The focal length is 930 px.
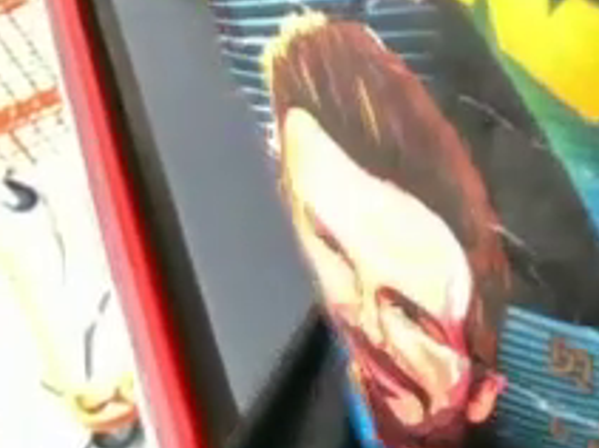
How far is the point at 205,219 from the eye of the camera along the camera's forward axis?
0.231 meters

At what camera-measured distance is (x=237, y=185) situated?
0.234 m

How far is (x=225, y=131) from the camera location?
247 mm

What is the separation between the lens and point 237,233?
225mm

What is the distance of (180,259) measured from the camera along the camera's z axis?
22.6 cm

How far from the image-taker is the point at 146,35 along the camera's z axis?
280 millimetres
